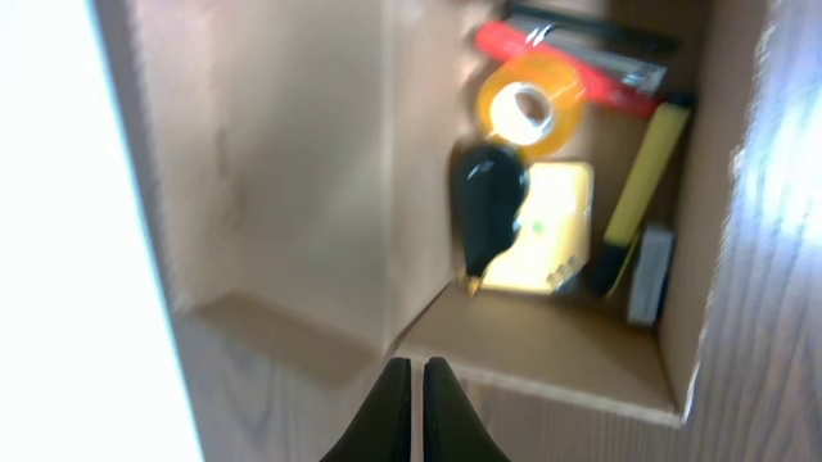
Should a centred tool travel towards or away from the right side of the frame to grab the yellow highlighter at x=672, y=114?
towards

If the goal is to get the yellow highlighter at x=672, y=114 nearer the photo's vertical midline, should I tap its left or right side?
right

